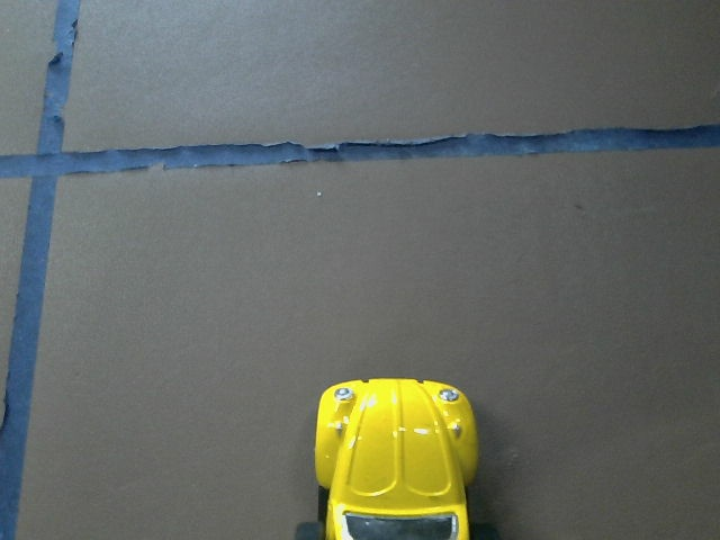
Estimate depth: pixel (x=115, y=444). 7.0 in.
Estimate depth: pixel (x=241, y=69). 8.5 in.
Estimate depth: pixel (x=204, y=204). 7.9 in.
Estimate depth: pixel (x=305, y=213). 7.8 in.
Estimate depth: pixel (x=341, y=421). 5.8 in.
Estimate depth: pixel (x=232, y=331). 7.4 in.
